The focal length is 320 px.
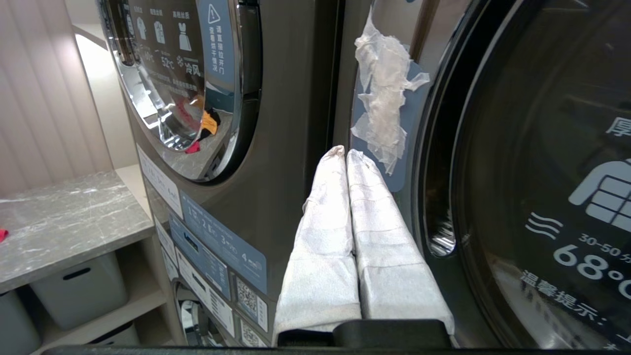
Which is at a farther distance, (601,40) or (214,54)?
(214,54)

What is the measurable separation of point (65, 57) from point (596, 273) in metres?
1.548

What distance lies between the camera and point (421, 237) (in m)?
0.217

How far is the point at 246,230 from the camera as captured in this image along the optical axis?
52.3 cm

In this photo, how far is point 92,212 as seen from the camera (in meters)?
1.156

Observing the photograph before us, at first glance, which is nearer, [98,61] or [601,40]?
[601,40]

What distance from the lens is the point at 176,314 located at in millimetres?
1268

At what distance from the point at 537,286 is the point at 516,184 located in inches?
2.48

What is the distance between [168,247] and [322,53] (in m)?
0.819

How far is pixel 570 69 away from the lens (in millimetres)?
153

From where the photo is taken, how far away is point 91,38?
98.4 centimetres

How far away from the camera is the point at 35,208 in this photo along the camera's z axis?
1.160 meters

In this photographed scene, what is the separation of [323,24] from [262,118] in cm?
13.2

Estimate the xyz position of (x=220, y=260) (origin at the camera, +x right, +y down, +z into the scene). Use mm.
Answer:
(-188, 161, 644)

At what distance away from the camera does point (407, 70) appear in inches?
7.16

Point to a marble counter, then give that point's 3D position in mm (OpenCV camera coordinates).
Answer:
(64, 221), at (-856, 145, 1102)

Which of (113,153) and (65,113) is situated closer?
(65,113)

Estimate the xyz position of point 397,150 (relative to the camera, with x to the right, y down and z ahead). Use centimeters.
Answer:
(5.1, -1.8, 20.3)
